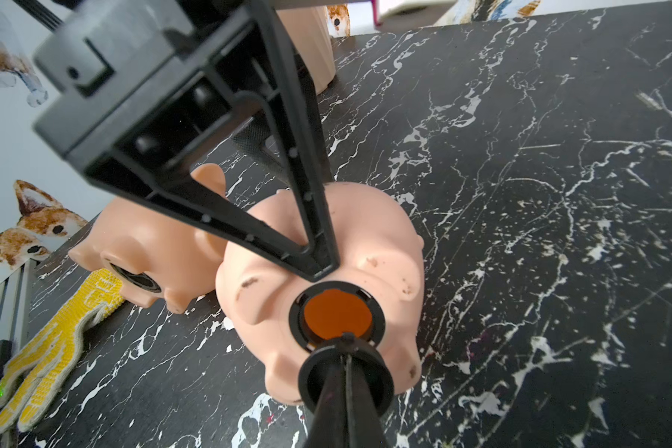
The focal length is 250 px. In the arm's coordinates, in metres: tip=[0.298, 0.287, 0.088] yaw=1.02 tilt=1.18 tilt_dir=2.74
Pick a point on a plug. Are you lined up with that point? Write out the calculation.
Plug: at (310, 382)
Going straight down, the gripper lands at: (349, 370)
Error right in the image ≈ -0.007 m
Error up in the image ≈ -0.006 m
Image right, in the arm's axes = (cos(yaw), sin(yaw)) = (cos(1.02), sin(1.02)) = (0.523, 0.852)
Image up, in the arm's axes = (-sin(yaw), cos(yaw)) = (-0.852, 0.523)
Move = error right * image right + error up * image up = -0.007 * (0.523, 0.852) + (-0.006) * (-0.852, 0.523) = (0.001, -0.009) m
New position = tip + move = (0.298, 0.287) + (0.001, -0.009) = (0.299, 0.278) m
Distance to move = sqrt(0.001^2 + (-0.009)^2) = 0.009 m
Lined up (within 0.02 m)? 0.009 < 0.02, so yes
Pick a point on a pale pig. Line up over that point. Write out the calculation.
Pale pig: at (380, 232)
Going straight down, the gripper lands at: (349, 370)
Error right in the image ≈ 0.020 m
Error up in the image ≈ 0.044 m
Image right, in the arm's axes = (cos(yaw), sin(yaw)) = (cos(1.02), sin(1.02)) = (0.523, 0.852)
Image up, in the arm's axes = (-sin(yaw), cos(yaw)) = (-0.852, 0.523)
Move = error right * image right + error up * image up = 0.020 * (0.523, 0.852) + 0.044 * (-0.852, 0.523) = (-0.027, 0.040) m
New position = tip + move = (0.298, 0.287) + (-0.027, 0.040) = (0.271, 0.327) m
Distance to move = sqrt((-0.027)^2 + 0.040^2) = 0.048 m
Lined up already (within 0.02 m)? 0.048 >= 0.02, so no
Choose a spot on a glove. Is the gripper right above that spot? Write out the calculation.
Glove: at (58, 341)
Going straight down, the gripper lands at: (349, 370)
Error right in the image ≈ -0.378 m
Error up in the image ≈ 0.063 m
Image right, in the arm's axes = (cos(yaw), sin(yaw)) = (cos(1.02), sin(1.02)) = (0.523, 0.852)
Image up, in the arm's axes = (-sin(yaw), cos(yaw)) = (-0.852, 0.523)
Move = error right * image right + error up * image up = -0.378 * (0.523, 0.852) + 0.063 * (-0.852, 0.523) = (-0.251, -0.289) m
New position = tip + move = (0.298, 0.287) + (-0.251, -0.289) = (0.047, -0.002) m
Distance to move = sqrt((-0.251)^2 + (-0.289)^2) = 0.383 m
Lined up (within 0.02 m)? 0.383 >= 0.02, so no
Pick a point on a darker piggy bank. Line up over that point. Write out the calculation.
Darker piggy bank: at (154, 248)
Going straight down, the gripper lands at: (349, 370)
Error right in the image ≈ -0.153 m
Error up in the image ≈ 0.085 m
Image right, in the arm's axes = (cos(yaw), sin(yaw)) = (cos(1.02), sin(1.02)) = (0.523, 0.852)
Image up, in the arm's axes = (-sin(yaw), cos(yaw)) = (-0.852, 0.523)
Move = error right * image right + error up * image up = -0.153 * (0.523, 0.852) + 0.085 * (-0.852, 0.523) = (-0.152, -0.086) m
New position = tip + move = (0.298, 0.287) + (-0.152, -0.086) = (0.146, 0.201) m
Distance to move = sqrt((-0.152)^2 + (-0.086)^2) = 0.175 m
Lined up already (within 0.02 m)? 0.175 >= 0.02, so no
